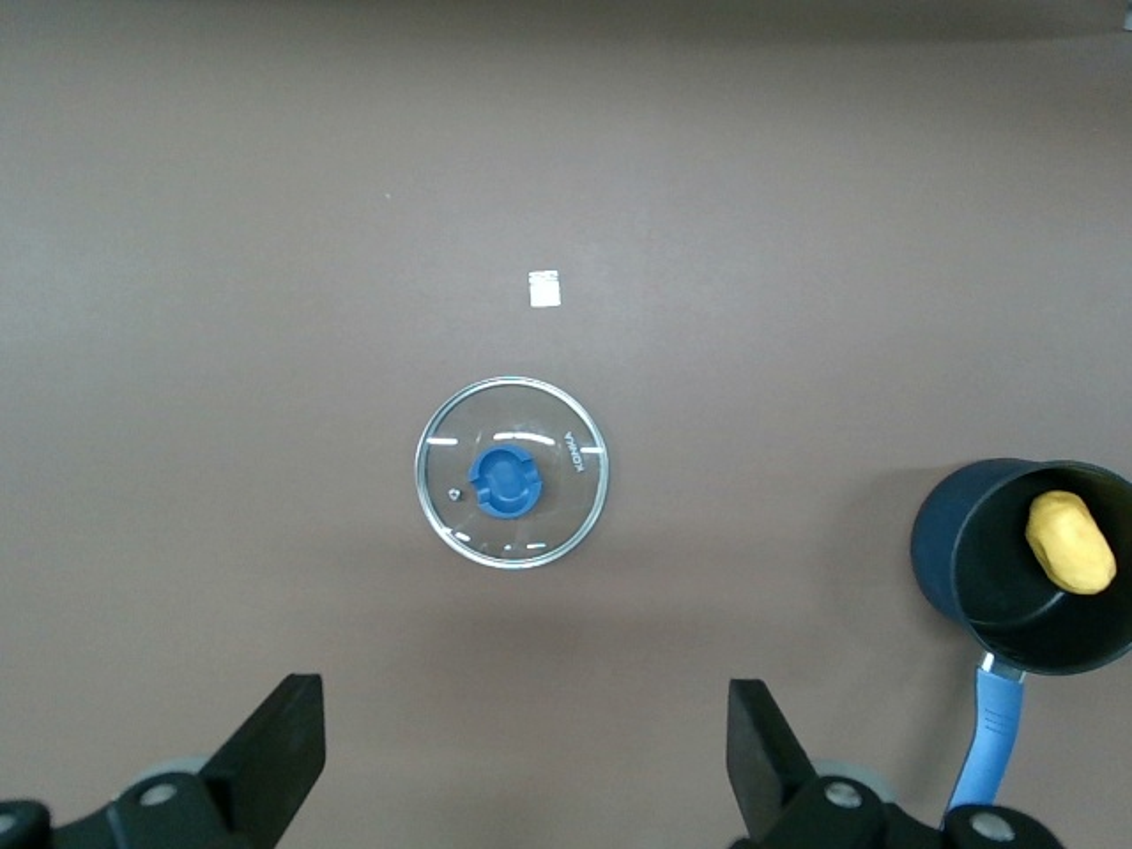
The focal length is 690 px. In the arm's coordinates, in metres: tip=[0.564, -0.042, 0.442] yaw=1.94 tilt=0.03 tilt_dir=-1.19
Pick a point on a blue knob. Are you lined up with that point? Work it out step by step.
Blue knob: pixel (504, 478)
Going straight down, the gripper lands at: (573, 457)
Offset right in the image ≈ -0.056 m
Offset up in the image ≈ -0.011 m
Image right, in the arm's axes = (cos(yaw), sin(yaw)) = (cos(1.94), sin(1.94)) = (-0.361, 0.933)
Image up, in the arm's axes = (-sin(yaw), cos(yaw)) = (-0.933, -0.361)
Move = offset right × image right + offset up × image up = -0.056 × (-0.361, 0.933) + (-0.011) × (-0.933, -0.361) = (0.030, -0.048) m
Target = tip + move = (0.564, -0.042) + (0.030, -0.048) = (0.594, -0.090) m
Distance to move = √(0.030² + (-0.048)²) = 0.057 m
Lined up (within 0.02 m)? 0.057 ≥ 0.02, so no
